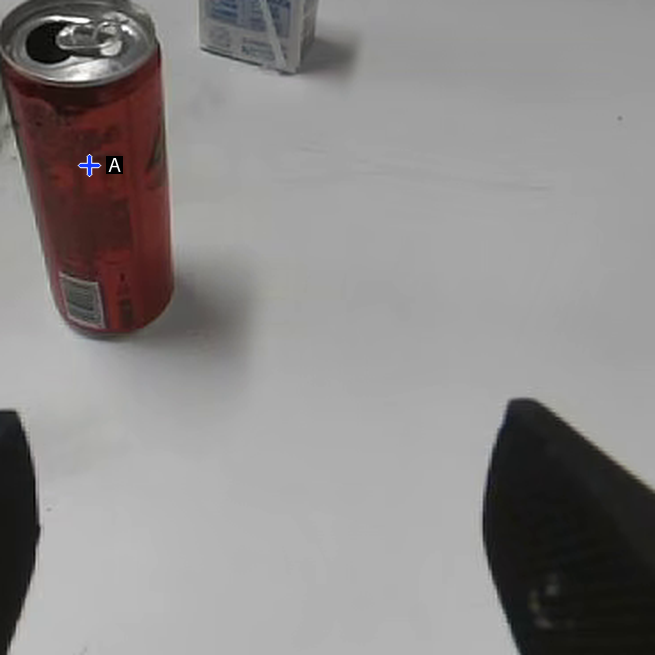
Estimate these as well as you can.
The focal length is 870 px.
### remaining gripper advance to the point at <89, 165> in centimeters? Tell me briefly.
That'd be 19.8 centimetres.

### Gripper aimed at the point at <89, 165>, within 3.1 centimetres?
no

